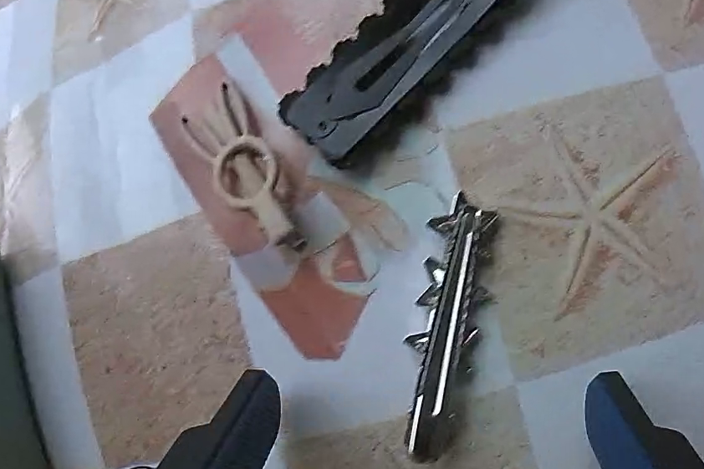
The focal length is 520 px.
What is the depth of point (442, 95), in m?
0.132
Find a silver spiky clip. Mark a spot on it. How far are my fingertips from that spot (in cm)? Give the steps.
Where the fingertips would meet: at (428, 376), depth ≈ 13.1 cm
Silver spiky clip: at (454, 288), depth ≈ 12.1 cm
Ahead = object depth - fingertip depth = 12.1 - 13.1 = -1.0 cm
Right of the fingertips ≈ 0.6 cm
Down from the fingertips ≈ -2.4 cm
Straight-line distance = √(ahead² + right² + down²) = √((-1.0)² + 0.6² + (-2.4)²) = 2.7 cm
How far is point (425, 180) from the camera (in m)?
0.130
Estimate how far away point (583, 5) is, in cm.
13.2
